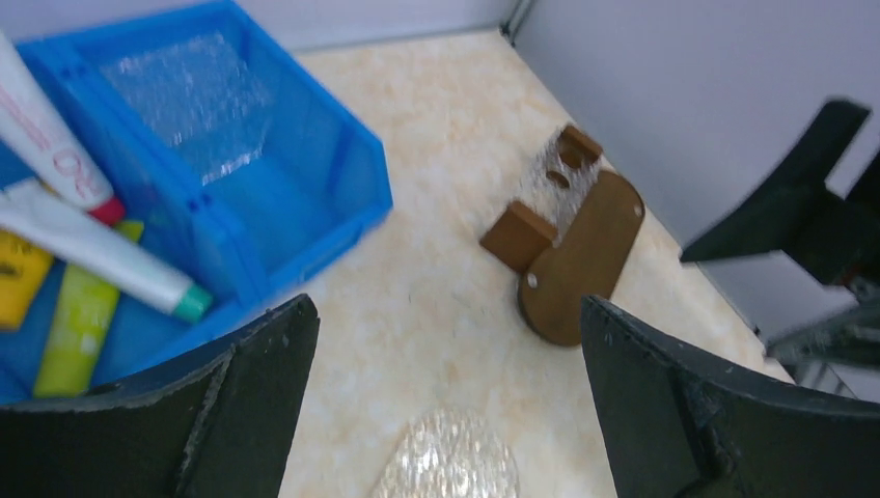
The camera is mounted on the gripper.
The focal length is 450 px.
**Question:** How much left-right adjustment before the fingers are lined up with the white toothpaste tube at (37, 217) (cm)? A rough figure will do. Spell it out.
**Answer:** twenty-nine centimetres to the left

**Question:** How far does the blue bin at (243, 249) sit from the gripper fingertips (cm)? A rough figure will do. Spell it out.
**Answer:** twenty-two centimetres

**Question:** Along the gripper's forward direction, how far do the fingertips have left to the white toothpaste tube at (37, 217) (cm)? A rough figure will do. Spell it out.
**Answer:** fourteen centimetres

